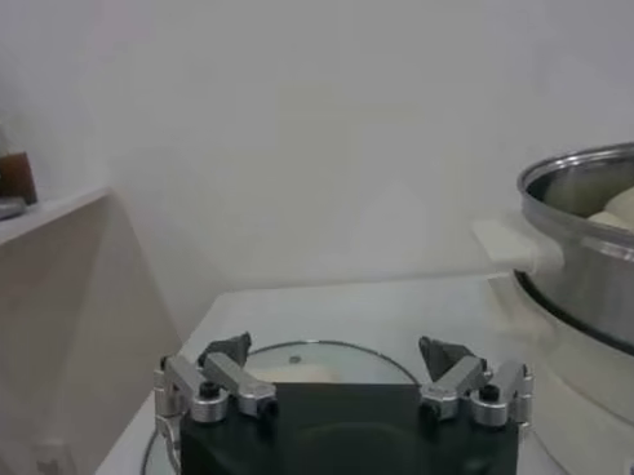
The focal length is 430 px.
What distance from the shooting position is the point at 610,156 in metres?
0.390

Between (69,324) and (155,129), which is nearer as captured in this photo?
(155,129)

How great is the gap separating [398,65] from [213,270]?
1.424 feet

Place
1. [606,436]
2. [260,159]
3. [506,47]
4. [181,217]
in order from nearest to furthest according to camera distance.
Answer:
1. [606,436]
2. [506,47]
3. [260,159]
4. [181,217]

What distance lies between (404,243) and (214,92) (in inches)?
14.26

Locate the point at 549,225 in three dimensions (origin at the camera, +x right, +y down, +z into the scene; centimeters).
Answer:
(15.3, -0.8, 27.7)

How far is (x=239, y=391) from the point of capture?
148 millimetres

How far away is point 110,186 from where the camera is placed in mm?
696

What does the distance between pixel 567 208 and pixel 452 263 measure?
0.909 feet

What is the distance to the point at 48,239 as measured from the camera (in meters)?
0.750

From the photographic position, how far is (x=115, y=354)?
2.714 feet

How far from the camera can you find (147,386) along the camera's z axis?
844 millimetres

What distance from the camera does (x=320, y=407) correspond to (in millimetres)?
149

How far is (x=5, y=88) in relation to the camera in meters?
0.658

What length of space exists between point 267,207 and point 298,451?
1.840 feet

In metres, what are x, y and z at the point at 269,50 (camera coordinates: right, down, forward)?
(-0.066, -0.257, 0.587)

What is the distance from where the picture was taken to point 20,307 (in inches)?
32.22

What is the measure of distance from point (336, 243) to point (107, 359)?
0.524 metres

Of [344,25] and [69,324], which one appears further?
[69,324]

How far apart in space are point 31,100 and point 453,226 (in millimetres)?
680

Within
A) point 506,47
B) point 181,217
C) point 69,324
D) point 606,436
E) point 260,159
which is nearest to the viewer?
point 606,436

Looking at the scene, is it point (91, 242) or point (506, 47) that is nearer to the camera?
point (506, 47)

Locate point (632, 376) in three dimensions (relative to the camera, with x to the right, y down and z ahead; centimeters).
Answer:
(18.4, 8.1, 24.3)
